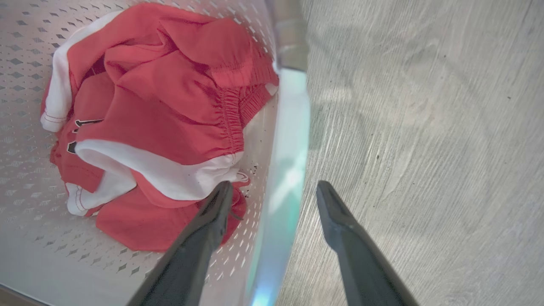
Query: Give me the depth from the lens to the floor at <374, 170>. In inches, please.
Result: 8.8 inches
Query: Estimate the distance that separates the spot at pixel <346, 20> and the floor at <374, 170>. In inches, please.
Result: 6.0 inches
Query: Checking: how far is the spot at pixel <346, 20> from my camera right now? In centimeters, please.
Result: 19.5 centimeters
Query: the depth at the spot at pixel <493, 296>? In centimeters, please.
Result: 23.4 centimeters
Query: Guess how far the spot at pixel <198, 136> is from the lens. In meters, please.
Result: 0.163 meters
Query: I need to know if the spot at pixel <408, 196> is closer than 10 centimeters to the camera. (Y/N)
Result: N
